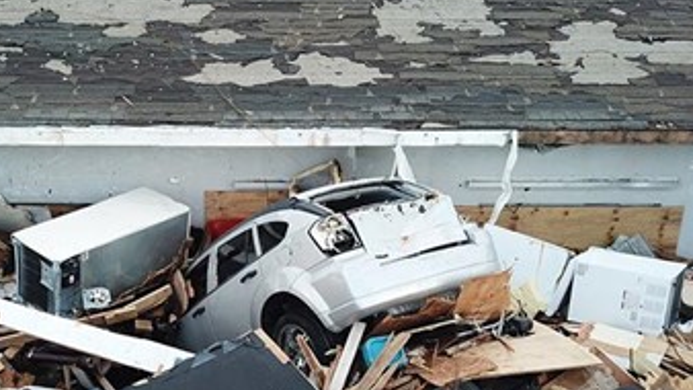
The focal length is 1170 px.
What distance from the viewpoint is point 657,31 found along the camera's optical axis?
1423 cm

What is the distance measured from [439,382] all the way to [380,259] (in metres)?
1.27

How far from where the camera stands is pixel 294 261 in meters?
11.3

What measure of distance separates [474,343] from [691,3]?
6.10 meters

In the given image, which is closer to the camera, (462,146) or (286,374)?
(286,374)

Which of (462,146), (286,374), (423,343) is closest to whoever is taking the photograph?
(286,374)

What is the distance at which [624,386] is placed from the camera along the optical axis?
10.3m

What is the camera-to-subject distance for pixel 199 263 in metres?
12.3

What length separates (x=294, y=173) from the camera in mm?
13042

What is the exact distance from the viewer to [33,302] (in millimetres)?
11768

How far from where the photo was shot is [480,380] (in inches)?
418

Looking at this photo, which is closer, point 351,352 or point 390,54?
point 351,352

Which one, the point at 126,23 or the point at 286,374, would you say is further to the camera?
the point at 126,23

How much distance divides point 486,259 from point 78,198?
4.65 m

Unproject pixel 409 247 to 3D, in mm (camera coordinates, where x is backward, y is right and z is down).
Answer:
(-11056, 582, 491)

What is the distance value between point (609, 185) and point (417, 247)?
331 cm

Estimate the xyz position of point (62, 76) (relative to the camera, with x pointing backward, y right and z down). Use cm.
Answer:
(-1280, -313, -130)

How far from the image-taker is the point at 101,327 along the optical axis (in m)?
11.6

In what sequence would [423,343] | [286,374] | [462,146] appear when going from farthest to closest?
[462,146], [423,343], [286,374]

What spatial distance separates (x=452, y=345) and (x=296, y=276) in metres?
1.60

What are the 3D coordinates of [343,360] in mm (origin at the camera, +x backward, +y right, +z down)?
(-10485, -28, 1478)

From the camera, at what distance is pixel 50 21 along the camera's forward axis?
13632 mm

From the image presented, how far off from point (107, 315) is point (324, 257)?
93.2 inches
